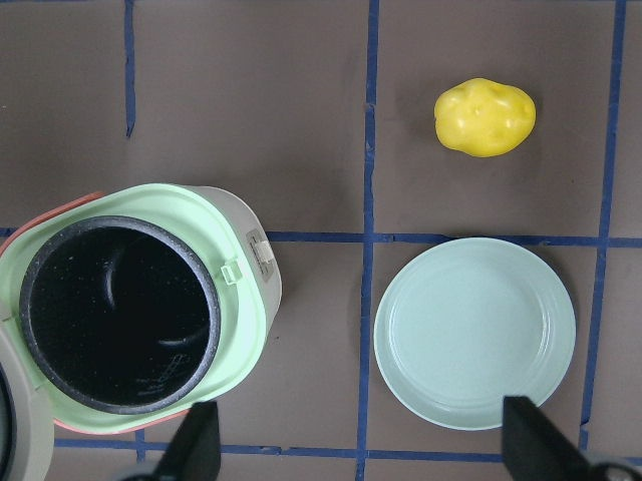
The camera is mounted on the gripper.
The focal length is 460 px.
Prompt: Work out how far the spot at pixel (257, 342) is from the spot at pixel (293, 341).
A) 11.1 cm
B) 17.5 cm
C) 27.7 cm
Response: B)

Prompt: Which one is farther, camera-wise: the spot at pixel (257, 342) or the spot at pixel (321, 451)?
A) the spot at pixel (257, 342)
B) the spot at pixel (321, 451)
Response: B)

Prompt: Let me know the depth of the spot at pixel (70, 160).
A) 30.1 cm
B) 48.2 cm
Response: B)

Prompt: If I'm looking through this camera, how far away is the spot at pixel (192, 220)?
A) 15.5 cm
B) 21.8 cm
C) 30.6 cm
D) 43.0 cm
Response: C)

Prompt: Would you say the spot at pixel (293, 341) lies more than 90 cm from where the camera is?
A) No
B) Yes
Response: A)

